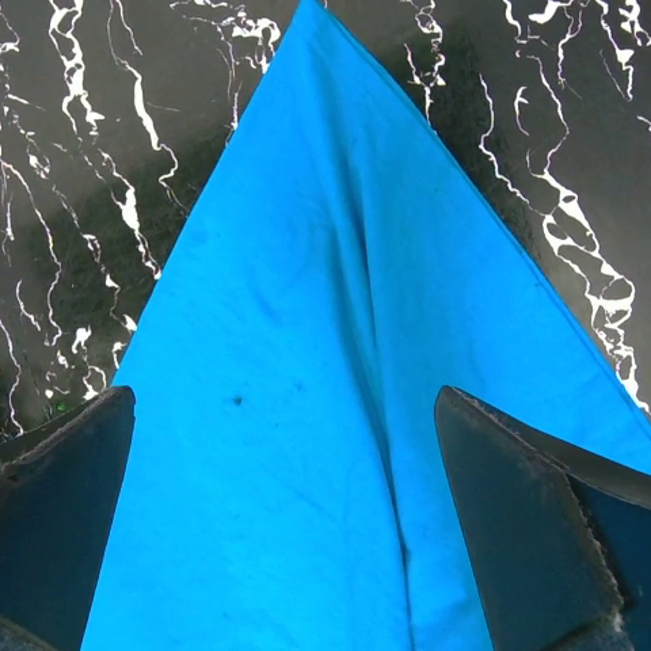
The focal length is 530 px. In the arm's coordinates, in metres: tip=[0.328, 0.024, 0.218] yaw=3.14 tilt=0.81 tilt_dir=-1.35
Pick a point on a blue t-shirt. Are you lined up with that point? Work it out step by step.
Blue t-shirt: at (296, 273)
Spot straight below the gripper: (357, 333)
Gap right in the image ≈ -0.039 m
Gap up in the image ≈ 0.039 m
Image right, in the arm's axes = (cos(yaw), sin(yaw)) = (cos(3.14), sin(3.14)) = (-1.000, 0.002)
Image up, in the arm's axes = (-sin(yaw), cos(yaw)) = (-0.002, -1.000)
Move = gap right × image right + gap up × image up = -0.039 × (-1.000, 0.002) + 0.039 × (-0.002, -1.000) = (0.039, -0.039) m
Target = tip + move = (0.328, 0.024) + (0.039, -0.039) = (0.367, -0.015) m
Distance to move = √(0.039² + (-0.039)²) = 0.055 m
Lined up (within 0.02 m)? 0.055 ≥ 0.02, so no
